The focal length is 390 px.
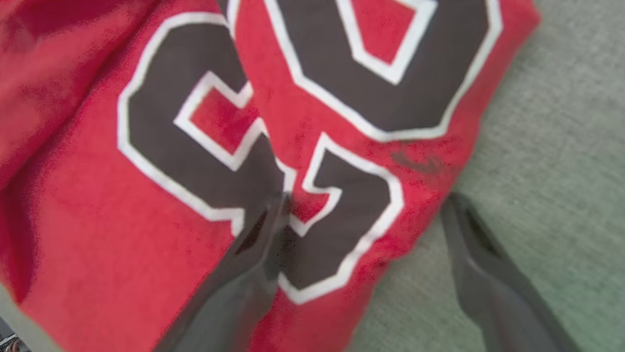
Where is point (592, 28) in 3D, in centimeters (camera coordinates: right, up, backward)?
(7.1, 3.8, -8.9)

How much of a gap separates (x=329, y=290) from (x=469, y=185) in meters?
0.046

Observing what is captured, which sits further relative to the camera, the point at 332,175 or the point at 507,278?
the point at 332,175

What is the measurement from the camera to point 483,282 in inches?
2.91

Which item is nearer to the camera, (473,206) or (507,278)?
(507,278)

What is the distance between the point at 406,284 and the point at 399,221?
2.5cm

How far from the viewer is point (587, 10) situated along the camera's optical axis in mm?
90

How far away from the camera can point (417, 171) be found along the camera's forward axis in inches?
3.49

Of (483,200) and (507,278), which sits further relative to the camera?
(483,200)

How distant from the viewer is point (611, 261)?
0.086 metres

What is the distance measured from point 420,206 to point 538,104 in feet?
0.136

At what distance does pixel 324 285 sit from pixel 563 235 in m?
0.062

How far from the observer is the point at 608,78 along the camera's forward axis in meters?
0.087

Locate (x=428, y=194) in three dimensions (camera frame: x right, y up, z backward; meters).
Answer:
(0.027, -0.004, -0.089)

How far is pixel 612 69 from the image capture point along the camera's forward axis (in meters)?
0.087

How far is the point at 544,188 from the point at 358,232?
49 millimetres

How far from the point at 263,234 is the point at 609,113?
90mm

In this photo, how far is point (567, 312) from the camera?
0.292 feet

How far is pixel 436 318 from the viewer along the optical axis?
10.1cm

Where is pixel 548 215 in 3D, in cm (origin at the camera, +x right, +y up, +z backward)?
(6.0, -1.0, -9.1)

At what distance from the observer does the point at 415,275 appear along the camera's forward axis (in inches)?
4.08
